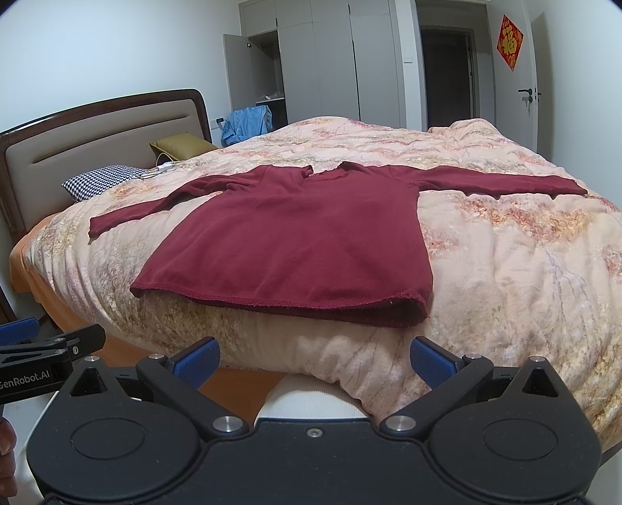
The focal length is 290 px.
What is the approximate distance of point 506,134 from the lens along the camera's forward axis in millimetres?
2278

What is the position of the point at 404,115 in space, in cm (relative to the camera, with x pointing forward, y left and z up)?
(276.5, -98.2, 146.6)

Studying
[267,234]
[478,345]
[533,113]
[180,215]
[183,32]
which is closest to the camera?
[478,345]

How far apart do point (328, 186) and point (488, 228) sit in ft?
1.00

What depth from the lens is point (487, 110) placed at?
10.928ft

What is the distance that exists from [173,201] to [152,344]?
0.33m

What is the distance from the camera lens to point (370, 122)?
9.538 feet

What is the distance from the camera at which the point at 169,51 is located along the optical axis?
1951 mm

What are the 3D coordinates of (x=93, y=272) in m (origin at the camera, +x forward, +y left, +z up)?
(0.447, 0.414, -0.032)

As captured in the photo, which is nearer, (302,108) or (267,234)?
(267,234)

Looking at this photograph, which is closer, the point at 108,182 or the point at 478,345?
the point at 478,345

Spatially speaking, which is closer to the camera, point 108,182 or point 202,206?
point 202,206

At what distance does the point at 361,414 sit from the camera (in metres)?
0.23

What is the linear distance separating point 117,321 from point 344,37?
10.768ft

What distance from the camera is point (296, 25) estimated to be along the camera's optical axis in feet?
8.47

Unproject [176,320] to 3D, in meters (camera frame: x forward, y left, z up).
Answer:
(0.340, 0.171, -0.085)

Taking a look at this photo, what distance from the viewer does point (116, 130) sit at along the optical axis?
1469 mm

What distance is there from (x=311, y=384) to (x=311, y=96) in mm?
3269

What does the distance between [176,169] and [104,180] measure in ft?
1.57

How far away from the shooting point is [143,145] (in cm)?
168.8

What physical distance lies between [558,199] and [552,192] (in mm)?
28

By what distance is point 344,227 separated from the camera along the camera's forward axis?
14.36 inches

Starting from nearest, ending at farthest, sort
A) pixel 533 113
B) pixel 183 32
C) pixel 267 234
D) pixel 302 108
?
pixel 267 234 → pixel 533 113 → pixel 183 32 → pixel 302 108
